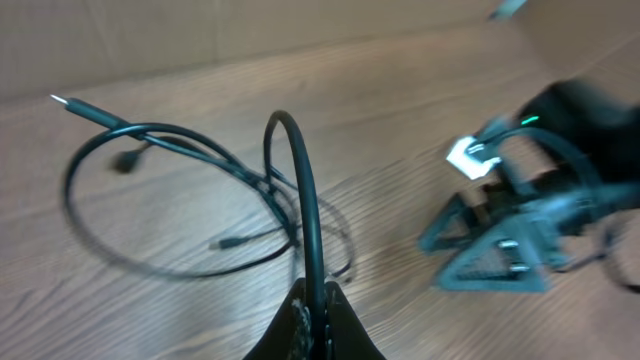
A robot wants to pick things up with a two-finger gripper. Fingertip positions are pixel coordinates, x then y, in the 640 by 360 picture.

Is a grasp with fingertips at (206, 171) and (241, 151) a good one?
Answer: No

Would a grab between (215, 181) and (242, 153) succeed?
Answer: Yes

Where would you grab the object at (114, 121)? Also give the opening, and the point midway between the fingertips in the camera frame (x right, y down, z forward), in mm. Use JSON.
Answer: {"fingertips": [[219, 179], [229, 143]], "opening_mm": 59, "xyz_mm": [-138, -28, 467]}

